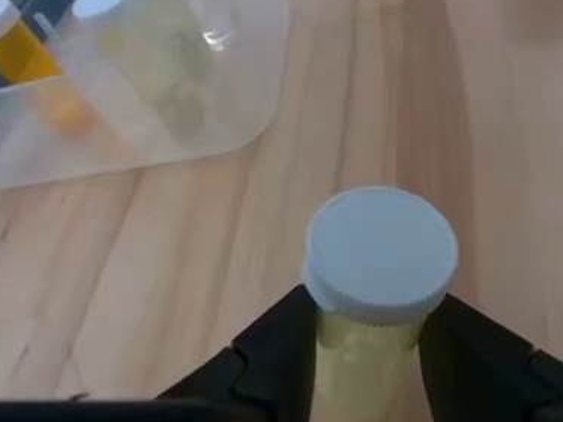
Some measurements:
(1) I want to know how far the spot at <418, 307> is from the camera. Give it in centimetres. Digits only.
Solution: 8
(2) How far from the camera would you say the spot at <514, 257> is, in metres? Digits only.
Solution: 0.15
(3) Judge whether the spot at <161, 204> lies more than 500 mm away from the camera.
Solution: Nope
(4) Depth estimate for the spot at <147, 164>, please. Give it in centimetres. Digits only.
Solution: 23
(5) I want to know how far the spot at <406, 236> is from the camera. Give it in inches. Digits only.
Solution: 3
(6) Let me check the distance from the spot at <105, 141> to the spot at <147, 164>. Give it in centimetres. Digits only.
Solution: 2
